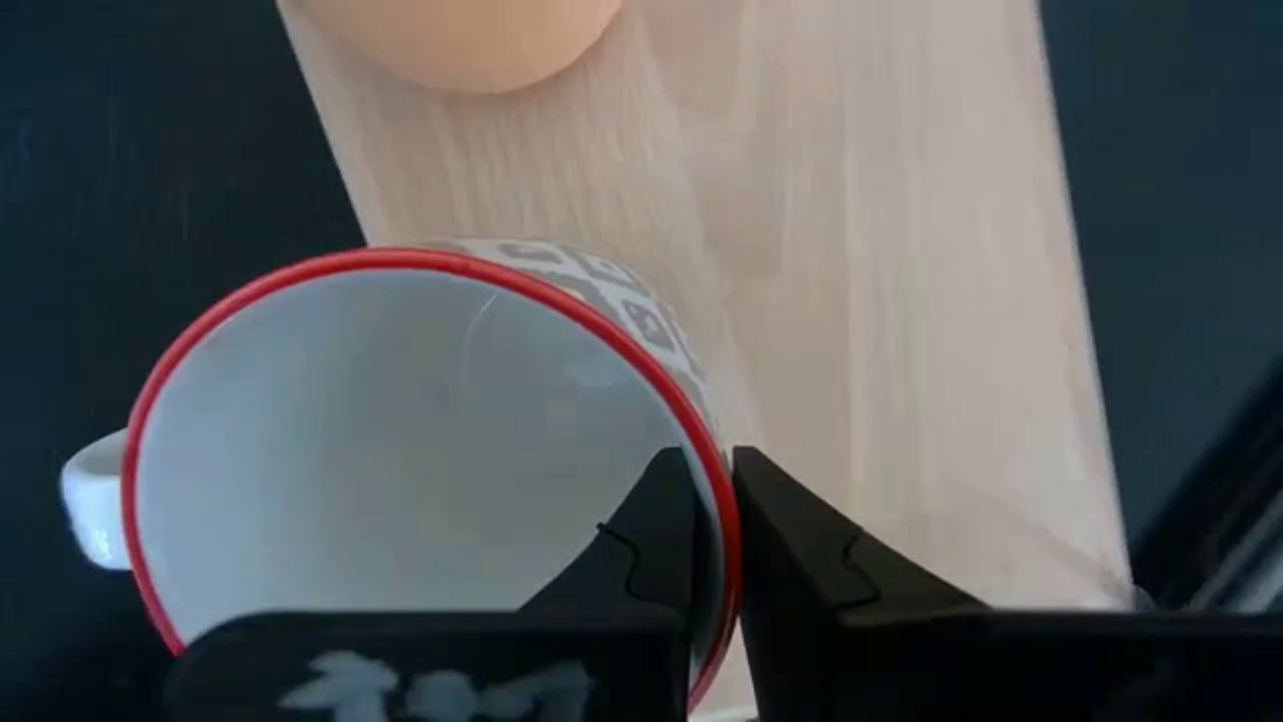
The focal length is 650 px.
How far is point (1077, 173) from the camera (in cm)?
23.6
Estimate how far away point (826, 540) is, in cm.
7.1
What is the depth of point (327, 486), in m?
0.12
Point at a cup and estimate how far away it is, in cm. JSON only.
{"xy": [331, 462], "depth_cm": 11.6}
